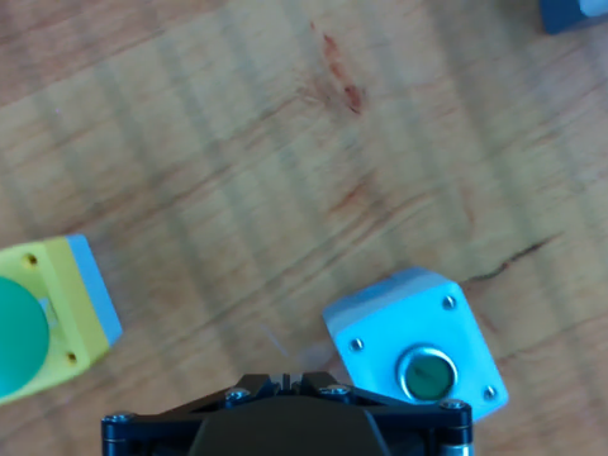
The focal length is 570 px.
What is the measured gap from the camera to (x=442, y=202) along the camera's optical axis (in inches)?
14.43

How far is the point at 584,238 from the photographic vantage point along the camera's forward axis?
374 mm

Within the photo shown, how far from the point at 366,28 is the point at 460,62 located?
0.062 metres

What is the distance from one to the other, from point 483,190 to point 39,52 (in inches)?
11.26

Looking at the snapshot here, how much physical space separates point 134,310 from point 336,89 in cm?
18.7

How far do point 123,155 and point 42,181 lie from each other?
0.170ft

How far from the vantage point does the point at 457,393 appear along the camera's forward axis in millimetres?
297

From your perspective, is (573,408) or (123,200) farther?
(573,408)

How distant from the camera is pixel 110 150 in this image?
350 mm

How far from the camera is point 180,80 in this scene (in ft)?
1.151

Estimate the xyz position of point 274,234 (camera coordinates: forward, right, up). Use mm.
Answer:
(361, -19, -4)

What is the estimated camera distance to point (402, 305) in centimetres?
29.6

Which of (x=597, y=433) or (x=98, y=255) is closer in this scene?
(x=98, y=255)

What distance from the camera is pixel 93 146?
0.350 metres

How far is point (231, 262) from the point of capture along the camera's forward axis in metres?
0.360

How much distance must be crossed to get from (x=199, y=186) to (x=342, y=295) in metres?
0.114

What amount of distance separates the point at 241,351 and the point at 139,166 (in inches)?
5.22

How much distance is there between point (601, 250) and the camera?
375mm

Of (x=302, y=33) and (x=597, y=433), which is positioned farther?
(x=597, y=433)

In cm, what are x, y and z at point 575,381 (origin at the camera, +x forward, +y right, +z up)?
(38.0, 17.8, -10.1)

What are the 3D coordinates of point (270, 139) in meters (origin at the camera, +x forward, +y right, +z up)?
(0.357, -0.021, 0.055)
